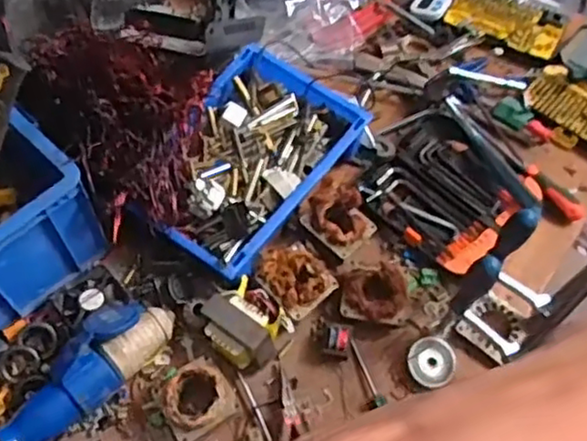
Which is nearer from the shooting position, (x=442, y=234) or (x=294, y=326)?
(x=294, y=326)

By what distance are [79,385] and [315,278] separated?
1.015ft

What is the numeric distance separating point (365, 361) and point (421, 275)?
143mm

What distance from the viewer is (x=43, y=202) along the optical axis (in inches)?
29.36

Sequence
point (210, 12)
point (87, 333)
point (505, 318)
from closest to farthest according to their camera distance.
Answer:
point (87, 333) → point (505, 318) → point (210, 12)

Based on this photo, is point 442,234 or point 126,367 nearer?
point 126,367

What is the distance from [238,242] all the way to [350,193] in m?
0.175

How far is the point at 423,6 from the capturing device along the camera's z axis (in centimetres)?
115.5

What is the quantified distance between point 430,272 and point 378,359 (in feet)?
0.463

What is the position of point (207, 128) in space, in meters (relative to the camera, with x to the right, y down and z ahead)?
(-0.116, -0.124, 0.903)

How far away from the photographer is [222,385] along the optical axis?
0.773 m

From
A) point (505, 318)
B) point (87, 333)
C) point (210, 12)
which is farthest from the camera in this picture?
point (210, 12)

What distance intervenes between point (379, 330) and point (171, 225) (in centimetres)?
30.1

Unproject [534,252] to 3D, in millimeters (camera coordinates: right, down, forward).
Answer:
(347, 47, 960)

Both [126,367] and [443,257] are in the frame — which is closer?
[126,367]

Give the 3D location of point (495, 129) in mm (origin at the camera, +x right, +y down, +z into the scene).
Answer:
(311, -140, 1027)

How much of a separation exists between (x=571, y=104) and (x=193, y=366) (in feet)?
2.332

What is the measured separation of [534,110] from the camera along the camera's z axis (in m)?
1.036

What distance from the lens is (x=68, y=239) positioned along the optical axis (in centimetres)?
83.0

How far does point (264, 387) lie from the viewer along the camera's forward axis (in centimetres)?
82.2

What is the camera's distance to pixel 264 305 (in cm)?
81.7

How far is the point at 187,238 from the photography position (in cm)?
83.6

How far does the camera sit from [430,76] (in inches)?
41.86
